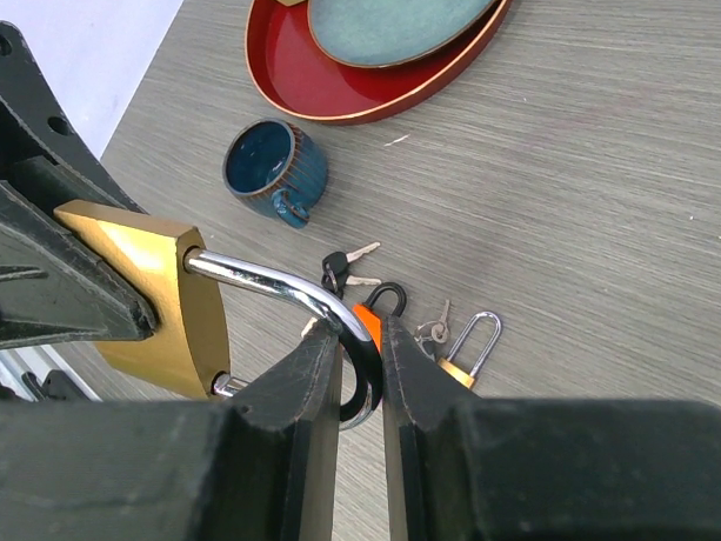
measured depth of the point at [206, 376]: 15.1 centimeters.
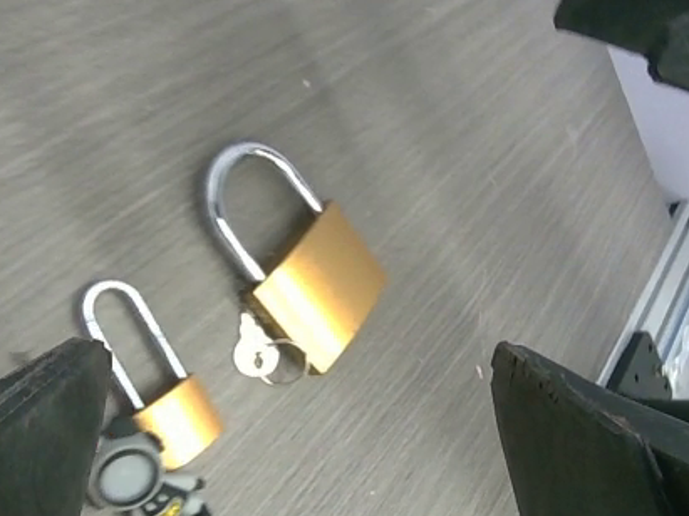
measured depth of the point at [404, 92]: 38.4 centimeters.
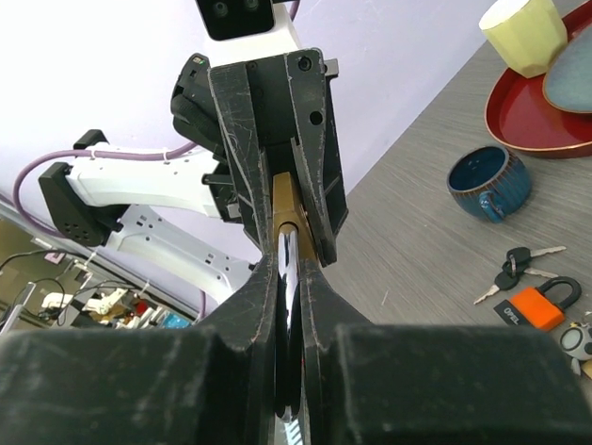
measured depth of the point at [275, 260]: 13.2 centimeters.
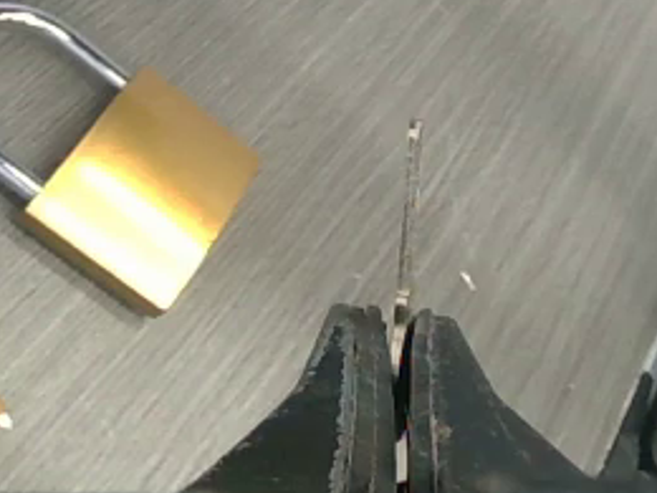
measured depth of the point at [590, 200]: 45.3 centimeters.
